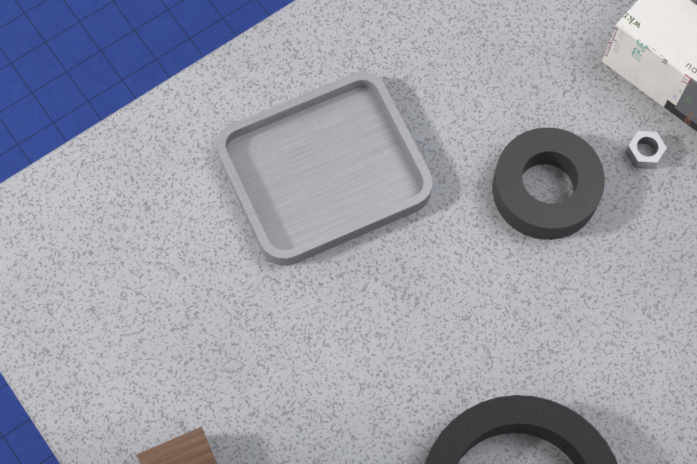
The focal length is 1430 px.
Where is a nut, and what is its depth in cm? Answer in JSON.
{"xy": [647, 140], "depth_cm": 83.6}
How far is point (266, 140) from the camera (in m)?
0.837
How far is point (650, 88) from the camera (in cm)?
84.3
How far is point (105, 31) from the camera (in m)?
1.785
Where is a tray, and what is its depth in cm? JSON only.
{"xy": [324, 168], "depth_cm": 83.1}
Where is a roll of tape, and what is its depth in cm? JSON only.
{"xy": [557, 155], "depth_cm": 82.2}
